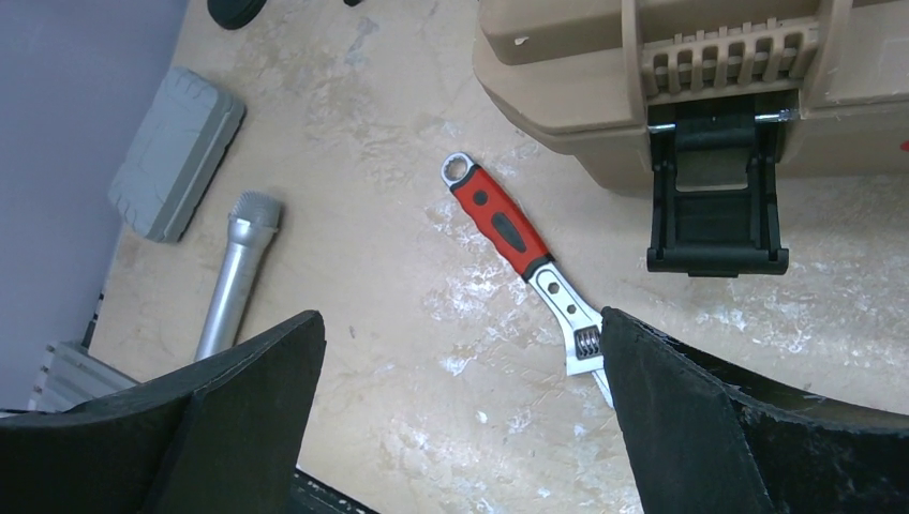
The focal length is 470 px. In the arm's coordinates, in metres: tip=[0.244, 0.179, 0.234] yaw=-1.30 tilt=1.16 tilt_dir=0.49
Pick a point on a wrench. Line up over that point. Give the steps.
Wrench: at (487, 203)
Where the gripper would land: (596, 378)
Offset right in the picture ≈ -0.070 m
Offset up in the picture ≈ 0.140 m
Picture right, in the arm's axes = (cos(yaw), sin(yaw)) = (cos(-1.30), sin(-1.30)) = (0.267, -0.964)
Picture up, in the arm's axes = (-sin(yaw), cos(yaw)) = (0.964, 0.267)
Move = offset right * picture right + offset up * picture up = -0.070 * (0.267, -0.964) + 0.140 * (0.964, 0.267) = (0.116, 0.105) m
Goal = tip + move = (0.244, 0.179) + (0.116, 0.105) = (0.360, 0.284) m
Length of the move = sqrt(0.116^2 + 0.105^2) = 0.156 m
Lined up before moving (within 0.02 m)? 0.156 >= 0.02, so no
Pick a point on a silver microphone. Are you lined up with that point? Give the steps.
Silver microphone: at (256, 209)
Where the gripper would land: (596, 378)
Offset right in the picture ≈ -0.314 m
Offset up in the picture ≈ 0.173 m
Picture right, in the arm's axes = (cos(yaw), sin(yaw)) = (cos(-1.30), sin(-1.30)) = (0.267, -0.964)
Picture up, in the arm's axes = (-sin(yaw), cos(yaw)) = (0.964, 0.267)
Move = offset right * picture right + offset up * picture up = -0.314 * (0.267, -0.964) + 0.173 * (0.964, 0.267) = (0.083, 0.349) m
Goal = tip + move = (0.244, 0.179) + (0.083, 0.349) = (0.327, 0.528) m
Length of the move = sqrt(0.083^2 + 0.349^2) = 0.359 m
Lined up (within 0.02 m)? 0.359 >= 0.02, so no
